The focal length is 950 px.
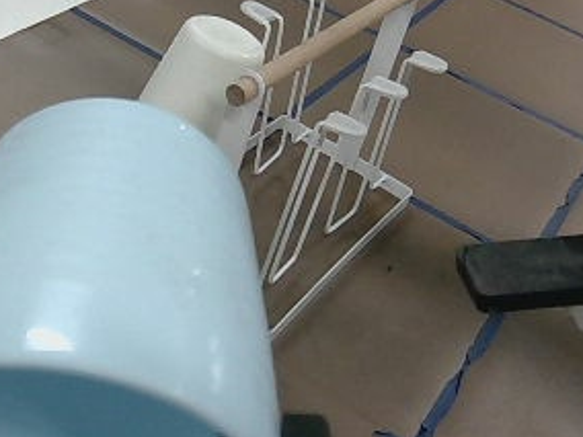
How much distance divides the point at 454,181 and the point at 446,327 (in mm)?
184

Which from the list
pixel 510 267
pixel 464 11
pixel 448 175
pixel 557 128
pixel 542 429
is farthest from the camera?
pixel 464 11

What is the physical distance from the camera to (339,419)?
0.609 meters

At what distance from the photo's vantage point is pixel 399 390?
0.642m

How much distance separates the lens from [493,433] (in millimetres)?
638

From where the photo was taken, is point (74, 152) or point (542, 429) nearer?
point (74, 152)

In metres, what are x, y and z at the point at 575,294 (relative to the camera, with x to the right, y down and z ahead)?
(0.074, 0.020, 0.260)

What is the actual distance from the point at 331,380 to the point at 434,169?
284 millimetres

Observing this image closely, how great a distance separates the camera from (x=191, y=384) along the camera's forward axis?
0.423 feet

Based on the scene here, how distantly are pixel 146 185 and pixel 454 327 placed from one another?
22.33 inches

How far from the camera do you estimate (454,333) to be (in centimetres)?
70.0

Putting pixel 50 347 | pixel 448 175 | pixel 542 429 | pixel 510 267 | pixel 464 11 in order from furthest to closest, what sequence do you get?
1. pixel 464 11
2. pixel 448 175
3. pixel 542 429
4. pixel 510 267
5. pixel 50 347

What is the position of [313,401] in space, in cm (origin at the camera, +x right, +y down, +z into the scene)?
(1.3, 11.4, 61.5)

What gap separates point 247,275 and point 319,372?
0.476 meters

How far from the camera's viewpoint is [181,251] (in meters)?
0.153

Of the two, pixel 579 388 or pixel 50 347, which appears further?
pixel 579 388

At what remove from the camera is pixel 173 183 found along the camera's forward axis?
0.553 feet

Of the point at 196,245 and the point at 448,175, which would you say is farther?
the point at 448,175

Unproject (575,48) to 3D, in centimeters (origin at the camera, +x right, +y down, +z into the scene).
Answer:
(33.1, -20.0, 113.0)

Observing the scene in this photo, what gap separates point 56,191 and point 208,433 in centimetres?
5.2

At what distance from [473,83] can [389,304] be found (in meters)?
0.376

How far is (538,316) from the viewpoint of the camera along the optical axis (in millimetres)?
739

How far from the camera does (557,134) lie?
960mm
